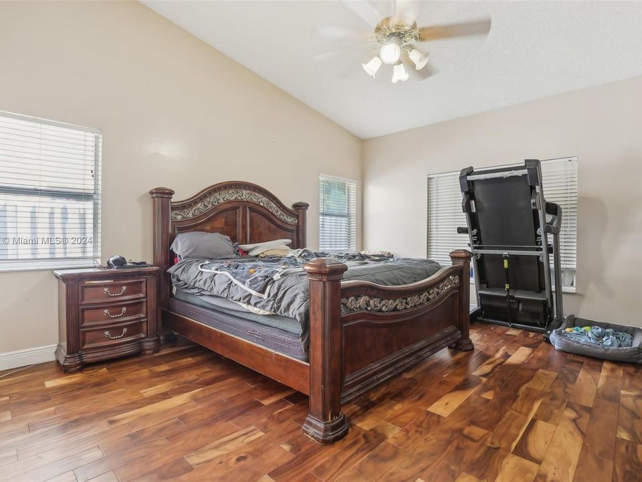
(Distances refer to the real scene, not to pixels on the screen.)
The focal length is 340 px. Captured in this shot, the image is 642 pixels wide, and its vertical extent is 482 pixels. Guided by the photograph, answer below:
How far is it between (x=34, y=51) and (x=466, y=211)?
4.25 meters

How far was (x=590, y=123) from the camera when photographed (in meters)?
3.76

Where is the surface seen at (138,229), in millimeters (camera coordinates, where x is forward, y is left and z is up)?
(3260, 1813, 115)

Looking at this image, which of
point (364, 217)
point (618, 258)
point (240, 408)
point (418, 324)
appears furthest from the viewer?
point (364, 217)

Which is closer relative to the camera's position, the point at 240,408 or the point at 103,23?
the point at 240,408

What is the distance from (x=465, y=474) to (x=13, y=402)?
2636 mm

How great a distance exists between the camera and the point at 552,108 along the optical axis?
398 centimetres

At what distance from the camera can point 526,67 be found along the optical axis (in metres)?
3.51

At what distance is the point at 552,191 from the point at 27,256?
533cm

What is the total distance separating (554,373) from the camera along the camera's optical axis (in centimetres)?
262

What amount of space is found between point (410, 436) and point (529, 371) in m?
1.44

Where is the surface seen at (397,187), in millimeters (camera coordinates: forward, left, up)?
(5358, -1205, 849)

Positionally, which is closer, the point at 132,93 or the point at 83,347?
the point at 83,347

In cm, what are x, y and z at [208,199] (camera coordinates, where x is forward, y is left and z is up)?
(374, 126, 46)

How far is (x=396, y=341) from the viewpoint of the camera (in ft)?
7.63

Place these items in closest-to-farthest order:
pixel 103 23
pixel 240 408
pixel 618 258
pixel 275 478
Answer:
pixel 275 478
pixel 240 408
pixel 103 23
pixel 618 258

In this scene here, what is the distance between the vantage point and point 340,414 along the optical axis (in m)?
1.80

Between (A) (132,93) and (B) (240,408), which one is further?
(A) (132,93)

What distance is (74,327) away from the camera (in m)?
2.53

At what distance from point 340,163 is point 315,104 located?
3.28 feet

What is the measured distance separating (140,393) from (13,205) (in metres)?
1.86

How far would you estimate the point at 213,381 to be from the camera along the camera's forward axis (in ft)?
7.90

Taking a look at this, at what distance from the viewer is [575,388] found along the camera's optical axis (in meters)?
2.37
